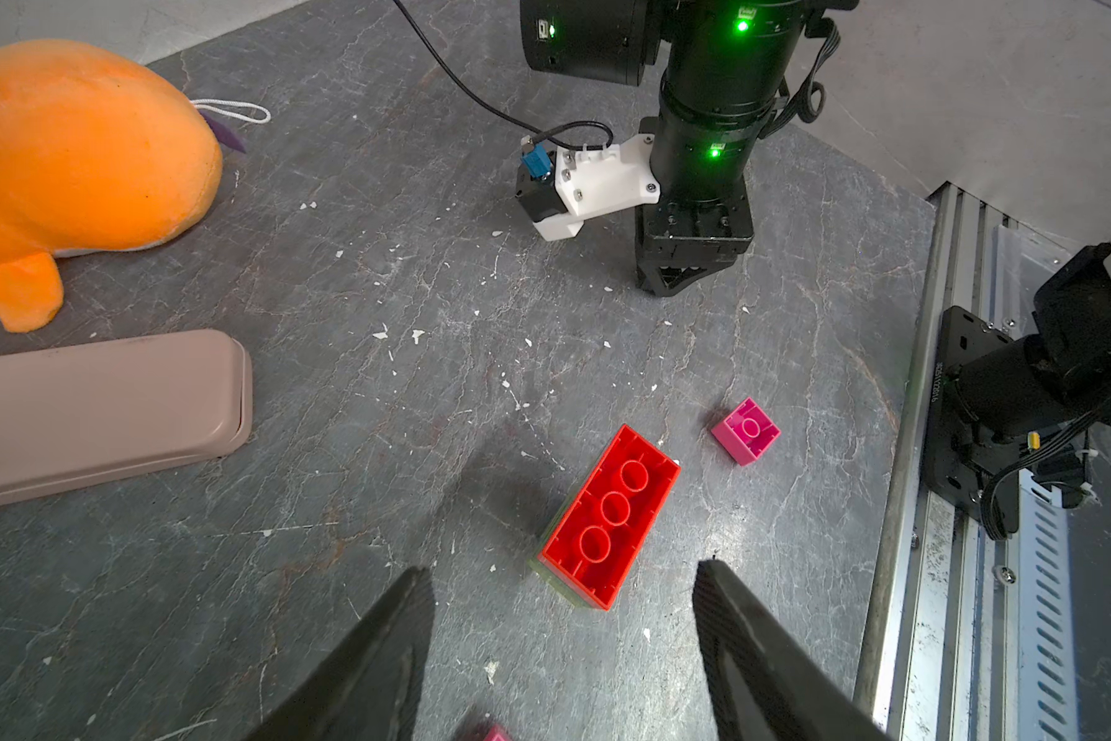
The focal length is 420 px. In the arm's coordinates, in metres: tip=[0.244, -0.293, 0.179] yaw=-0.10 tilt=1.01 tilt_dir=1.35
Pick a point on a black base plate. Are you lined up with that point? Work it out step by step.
Black base plate: pixel (961, 454)
Spot straight below the gripper: (514, 609)
Gap right in the picture ≈ 0.345 m
Gap up in the picture ≈ 0.097 m
Picture right, in the arm's axes = (cos(yaw), sin(yaw)) = (cos(-0.10), sin(-0.10)) = (0.995, -0.100)
Picture up, in the arm's axes = (-sin(yaw), cos(yaw)) = (0.100, 0.995)
Move = gap right × picture right + gap up × picture up = 0.345 × (0.995, -0.100) + 0.097 × (0.100, 0.995) = (0.353, 0.062) m
Target = tip + move = (0.244, -0.293) + (0.353, 0.062) = (0.597, -0.231) m
Length of the move = √(0.353² + 0.062²) = 0.358 m
Lined up (within 0.02 m)? 0.358 ≥ 0.02, so no
